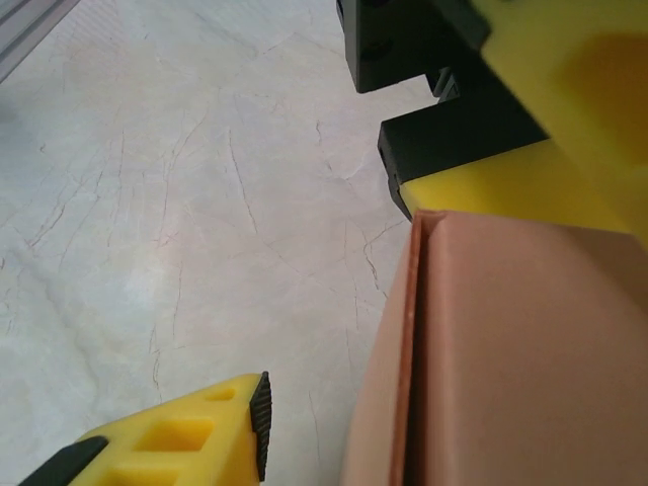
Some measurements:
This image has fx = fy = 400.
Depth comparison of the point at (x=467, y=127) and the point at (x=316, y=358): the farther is the point at (x=316, y=358).
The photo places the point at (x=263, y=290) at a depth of 0.164 m.
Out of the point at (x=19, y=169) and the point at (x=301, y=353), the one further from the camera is the point at (x=19, y=169).
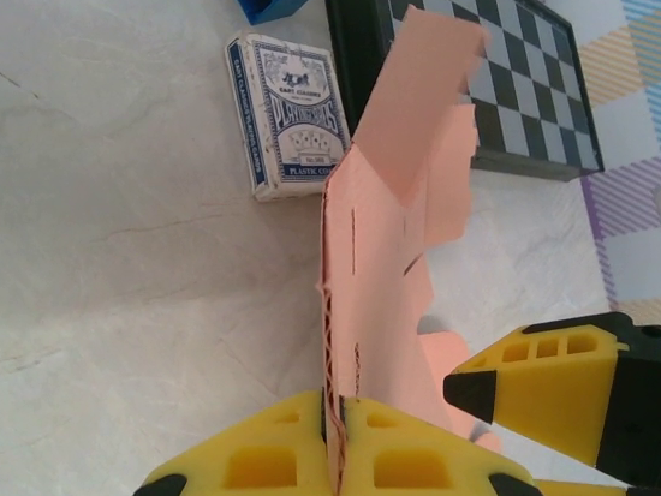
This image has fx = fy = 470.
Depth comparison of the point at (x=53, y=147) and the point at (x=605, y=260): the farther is the point at (x=605, y=260).
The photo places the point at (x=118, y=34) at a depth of 0.225 m.
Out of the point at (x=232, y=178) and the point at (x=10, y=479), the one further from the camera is the point at (x=232, y=178).
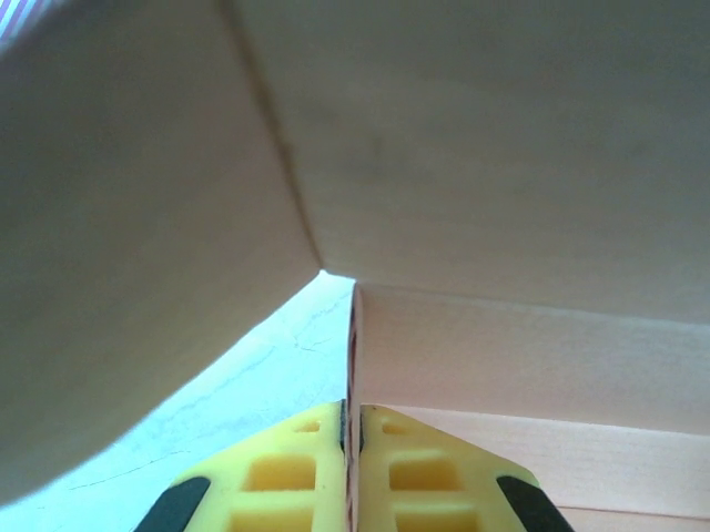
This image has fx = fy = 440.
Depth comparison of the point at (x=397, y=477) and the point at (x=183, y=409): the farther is the point at (x=183, y=409).
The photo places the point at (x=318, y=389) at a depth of 0.177 m.
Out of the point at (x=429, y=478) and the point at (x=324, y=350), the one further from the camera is the point at (x=324, y=350).
